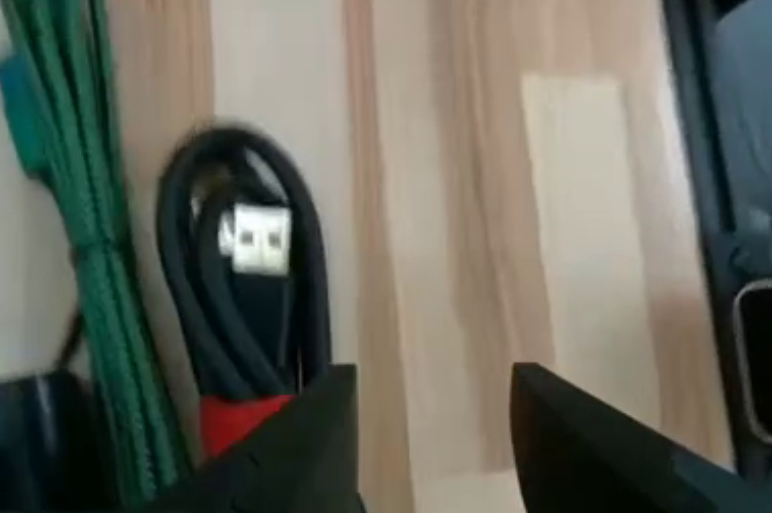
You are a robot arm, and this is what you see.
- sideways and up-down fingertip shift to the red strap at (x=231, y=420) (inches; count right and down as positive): [-1.6, 0.6]
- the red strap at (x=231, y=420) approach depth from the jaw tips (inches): 0.7
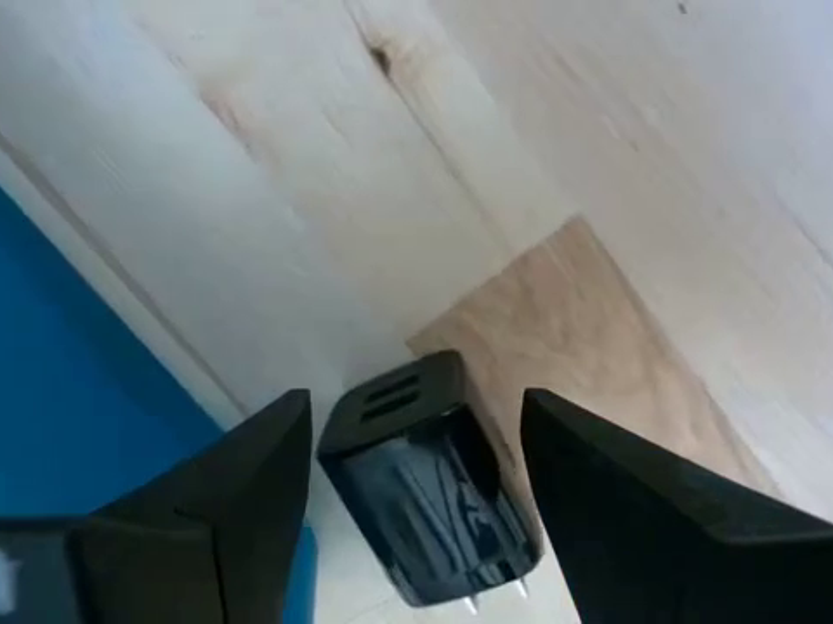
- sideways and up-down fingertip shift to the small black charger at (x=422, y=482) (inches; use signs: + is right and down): [0.0, 0.3]
